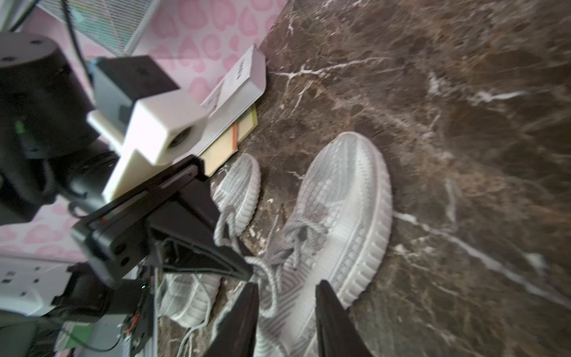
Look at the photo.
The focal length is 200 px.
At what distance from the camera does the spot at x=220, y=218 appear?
Its depth is about 14.2 cm.

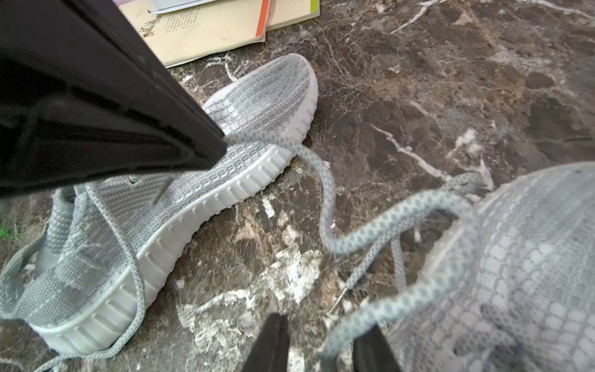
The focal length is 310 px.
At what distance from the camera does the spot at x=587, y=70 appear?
Its depth is about 19.6 cm.

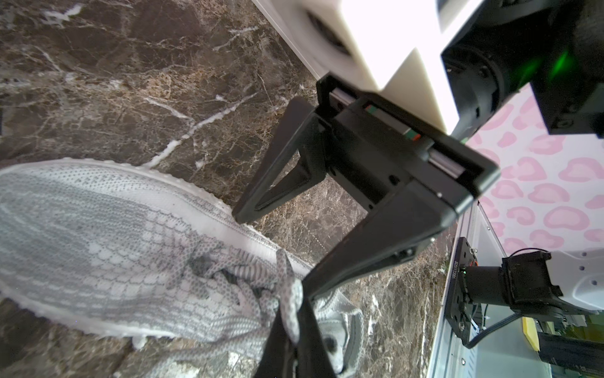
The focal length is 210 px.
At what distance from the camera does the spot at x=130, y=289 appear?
Its depth is about 11.8 cm.

